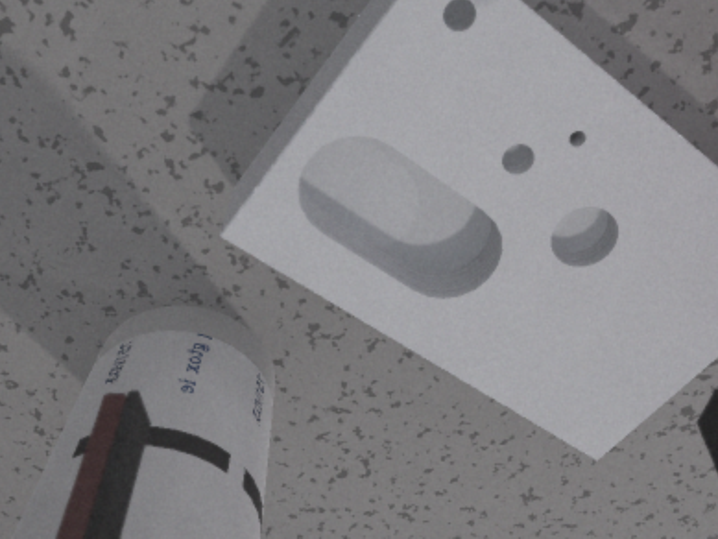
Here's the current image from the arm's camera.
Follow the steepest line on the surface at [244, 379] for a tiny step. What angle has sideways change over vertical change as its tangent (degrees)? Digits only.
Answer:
0
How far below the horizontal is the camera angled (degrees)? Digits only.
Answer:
59
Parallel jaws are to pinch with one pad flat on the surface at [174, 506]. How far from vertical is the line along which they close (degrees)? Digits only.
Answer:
90
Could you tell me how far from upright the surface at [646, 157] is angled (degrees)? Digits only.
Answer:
90
